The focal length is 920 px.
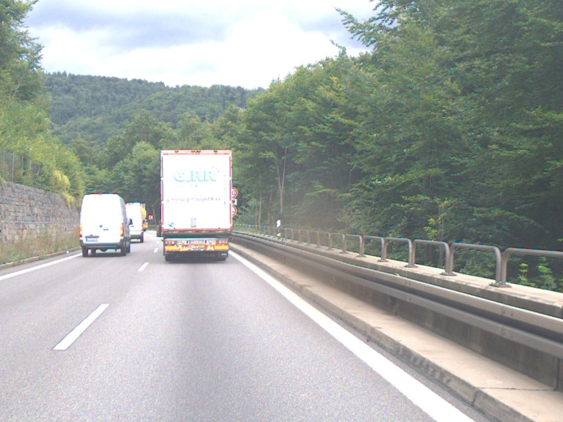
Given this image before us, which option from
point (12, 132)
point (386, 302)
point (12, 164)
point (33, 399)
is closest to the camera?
point (33, 399)

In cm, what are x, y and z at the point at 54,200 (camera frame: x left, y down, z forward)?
(1355, -60, 5421)

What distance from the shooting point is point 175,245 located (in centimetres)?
3245

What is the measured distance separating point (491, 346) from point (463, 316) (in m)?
0.69

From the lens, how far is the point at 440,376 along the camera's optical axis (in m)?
9.14

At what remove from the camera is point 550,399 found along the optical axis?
294 inches

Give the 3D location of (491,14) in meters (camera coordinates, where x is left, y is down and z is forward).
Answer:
(-5.23, -4.69, 23.54)

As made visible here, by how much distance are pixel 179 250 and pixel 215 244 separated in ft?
4.21

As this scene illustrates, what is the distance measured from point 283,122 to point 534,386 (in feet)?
189

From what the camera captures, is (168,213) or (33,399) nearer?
(33,399)

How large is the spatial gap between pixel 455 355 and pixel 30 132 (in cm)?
5110

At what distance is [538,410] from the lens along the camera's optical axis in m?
6.91

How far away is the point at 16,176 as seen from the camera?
145 ft

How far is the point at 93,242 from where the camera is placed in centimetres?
3873

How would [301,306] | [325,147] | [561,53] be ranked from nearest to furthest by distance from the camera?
[301,306], [561,53], [325,147]

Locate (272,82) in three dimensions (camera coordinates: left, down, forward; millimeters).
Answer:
(693, -8788, 66455)

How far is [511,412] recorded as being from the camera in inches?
283

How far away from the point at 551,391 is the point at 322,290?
36.1ft

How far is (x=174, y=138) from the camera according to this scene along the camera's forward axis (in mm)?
32016

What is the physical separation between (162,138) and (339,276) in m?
13.7

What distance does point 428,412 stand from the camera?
754 centimetres

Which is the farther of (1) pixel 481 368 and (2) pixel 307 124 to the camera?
(2) pixel 307 124

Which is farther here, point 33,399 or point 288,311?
point 288,311
